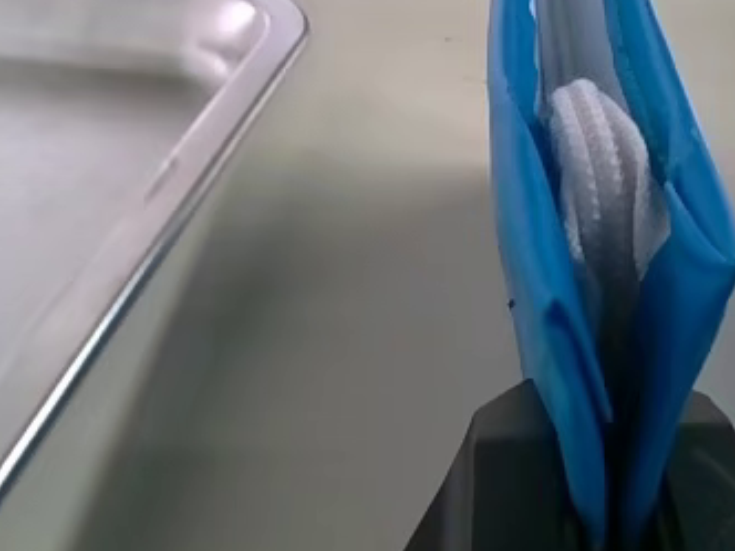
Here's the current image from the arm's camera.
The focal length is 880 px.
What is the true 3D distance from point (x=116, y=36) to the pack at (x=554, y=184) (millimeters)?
about 227 mm
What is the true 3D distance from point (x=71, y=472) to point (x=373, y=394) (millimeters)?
about 55 mm
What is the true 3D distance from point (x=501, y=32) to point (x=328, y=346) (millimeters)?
about 91 mm
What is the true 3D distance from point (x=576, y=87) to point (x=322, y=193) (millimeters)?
about 143 mm
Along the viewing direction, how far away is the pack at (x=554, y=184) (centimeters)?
about 8.3 cm
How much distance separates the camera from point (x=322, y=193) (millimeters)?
about 230 mm
